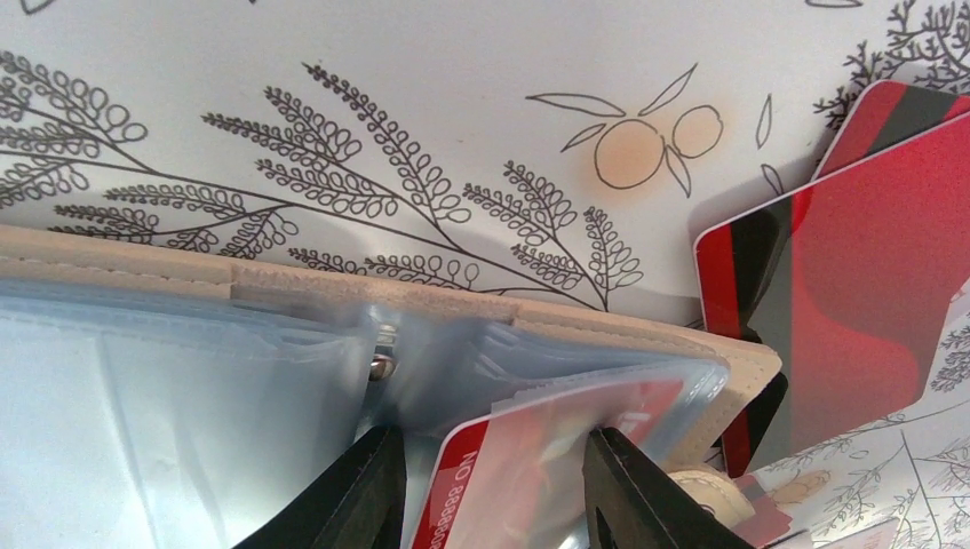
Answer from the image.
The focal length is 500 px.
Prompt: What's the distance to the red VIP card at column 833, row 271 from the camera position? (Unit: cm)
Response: 9.5 centimetres

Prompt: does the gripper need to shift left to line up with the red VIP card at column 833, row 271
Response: No

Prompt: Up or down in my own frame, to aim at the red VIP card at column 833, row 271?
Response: Up

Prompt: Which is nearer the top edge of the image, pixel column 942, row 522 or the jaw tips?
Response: The jaw tips

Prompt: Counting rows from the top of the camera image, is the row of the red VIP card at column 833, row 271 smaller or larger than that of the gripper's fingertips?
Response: Smaller

